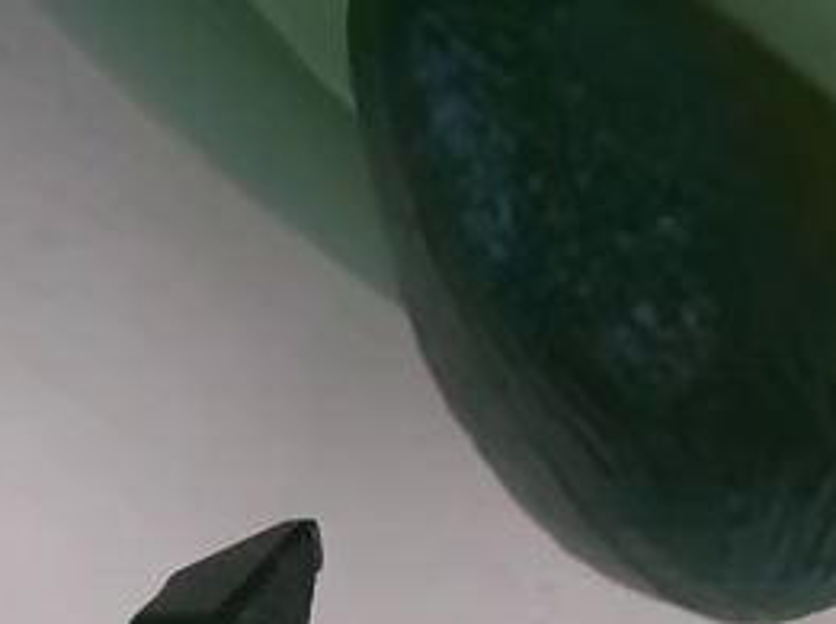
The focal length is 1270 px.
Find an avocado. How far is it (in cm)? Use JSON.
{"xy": [655, 360], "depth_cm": 13.6}
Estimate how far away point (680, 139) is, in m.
0.14
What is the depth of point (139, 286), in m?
0.18
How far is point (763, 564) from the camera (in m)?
0.15
